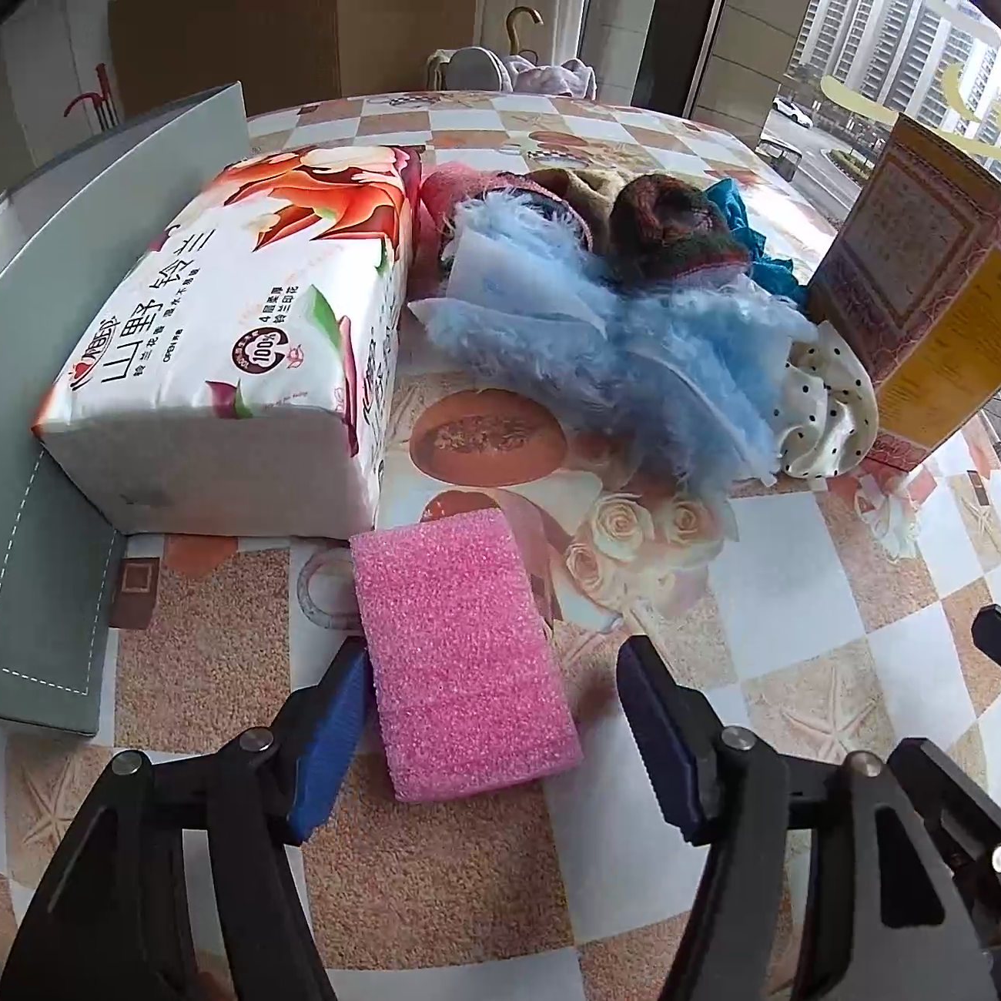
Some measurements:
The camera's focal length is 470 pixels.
**If the robot picked up the cream polka-dot cloth at pixel <831, 409>, which horizontal direction would it need to carry it to reach the tissue pack?**
Left.

**In the wrist camera image, does the tissue pack need to be moved right or left to be at the fluffy light-blue cloth at pixel <624, 339>?**
Right.

**Is the cream polka-dot cloth at pixel <831, 409> farther from the camera or closer to it than the tissue pack?**
Farther.

**right or left: where does the pink sponge have to go to get to the tissue pack?**
Left.

